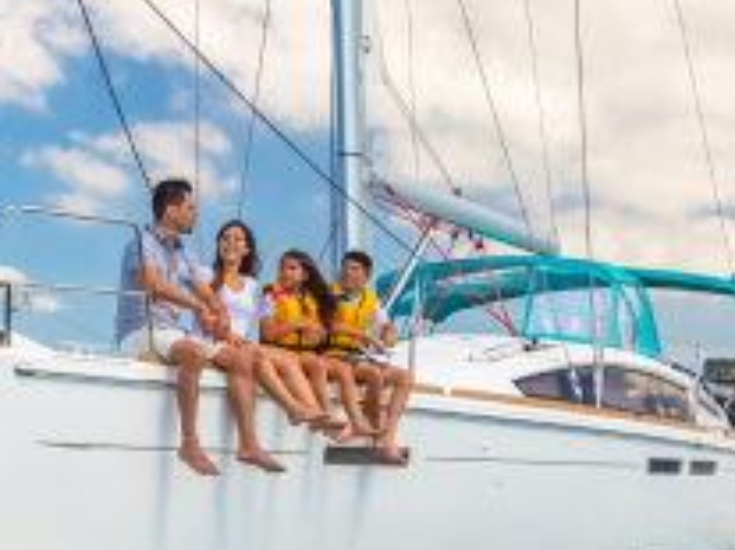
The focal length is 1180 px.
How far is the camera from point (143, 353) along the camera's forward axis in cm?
638

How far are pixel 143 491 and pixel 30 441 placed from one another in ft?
2.24

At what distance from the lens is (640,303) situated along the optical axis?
1146 cm

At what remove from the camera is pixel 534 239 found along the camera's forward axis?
10698 millimetres

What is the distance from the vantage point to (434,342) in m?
9.50

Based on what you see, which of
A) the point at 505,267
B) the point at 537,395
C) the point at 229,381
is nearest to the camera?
the point at 229,381

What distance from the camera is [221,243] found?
708cm

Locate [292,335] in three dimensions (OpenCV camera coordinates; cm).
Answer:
(-43, 34, 669)

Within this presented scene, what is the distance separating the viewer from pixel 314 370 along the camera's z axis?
6.61m

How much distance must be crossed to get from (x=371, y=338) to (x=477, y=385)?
45.7 inches

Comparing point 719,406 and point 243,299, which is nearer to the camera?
point 243,299

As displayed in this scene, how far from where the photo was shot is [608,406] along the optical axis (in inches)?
368

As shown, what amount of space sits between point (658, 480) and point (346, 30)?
411 cm

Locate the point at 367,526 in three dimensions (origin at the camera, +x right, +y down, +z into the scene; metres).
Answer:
(-0.03, 1.44, 6.98)

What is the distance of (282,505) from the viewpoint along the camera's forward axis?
6527 mm

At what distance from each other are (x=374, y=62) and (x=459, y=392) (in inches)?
136

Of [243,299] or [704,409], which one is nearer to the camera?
[243,299]

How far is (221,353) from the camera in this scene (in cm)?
615

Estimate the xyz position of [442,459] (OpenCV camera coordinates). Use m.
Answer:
(0.39, 1.09, 7.36)

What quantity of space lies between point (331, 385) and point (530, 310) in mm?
3867

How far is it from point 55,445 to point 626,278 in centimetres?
667

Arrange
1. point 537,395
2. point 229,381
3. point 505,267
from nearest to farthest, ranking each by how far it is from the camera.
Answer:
point 229,381 < point 537,395 < point 505,267

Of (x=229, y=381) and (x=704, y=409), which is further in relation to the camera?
(x=704, y=409)
